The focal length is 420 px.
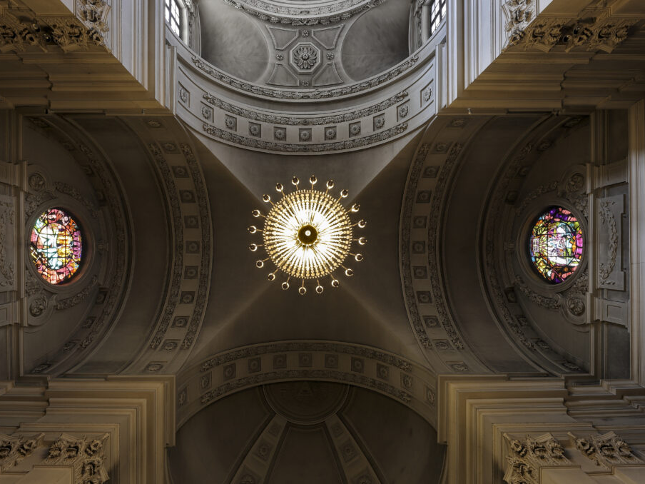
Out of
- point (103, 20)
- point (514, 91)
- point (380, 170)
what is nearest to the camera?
point (103, 20)

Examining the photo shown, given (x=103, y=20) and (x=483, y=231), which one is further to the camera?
(x=483, y=231)

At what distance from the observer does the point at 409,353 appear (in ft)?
32.2

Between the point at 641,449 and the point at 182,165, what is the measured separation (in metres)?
10.0

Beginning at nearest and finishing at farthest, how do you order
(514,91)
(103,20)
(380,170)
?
1. (103,20)
2. (514,91)
3. (380,170)

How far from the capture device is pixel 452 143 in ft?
30.9

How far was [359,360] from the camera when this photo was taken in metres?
11.1

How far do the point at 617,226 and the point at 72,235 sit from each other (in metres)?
11.8

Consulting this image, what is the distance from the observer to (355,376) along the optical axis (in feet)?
36.9

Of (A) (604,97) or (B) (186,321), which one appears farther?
(B) (186,321)

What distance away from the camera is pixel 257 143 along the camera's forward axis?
10321 millimetres

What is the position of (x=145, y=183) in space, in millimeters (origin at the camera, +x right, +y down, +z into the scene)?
(-4262, -1401, 10037)

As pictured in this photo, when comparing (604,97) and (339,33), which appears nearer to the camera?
(604,97)

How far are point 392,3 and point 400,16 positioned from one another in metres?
0.39

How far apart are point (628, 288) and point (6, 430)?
11460mm

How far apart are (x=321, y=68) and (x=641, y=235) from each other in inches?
312

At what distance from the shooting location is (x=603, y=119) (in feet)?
27.8

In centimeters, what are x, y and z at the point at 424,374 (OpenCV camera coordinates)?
(227, 297, 955)

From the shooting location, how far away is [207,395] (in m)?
10.3

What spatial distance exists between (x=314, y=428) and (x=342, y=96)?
9.20 metres

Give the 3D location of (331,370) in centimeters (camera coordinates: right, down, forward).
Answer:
(23, 347, 1144)

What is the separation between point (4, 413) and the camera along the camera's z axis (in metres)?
7.38

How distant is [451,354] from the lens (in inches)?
380
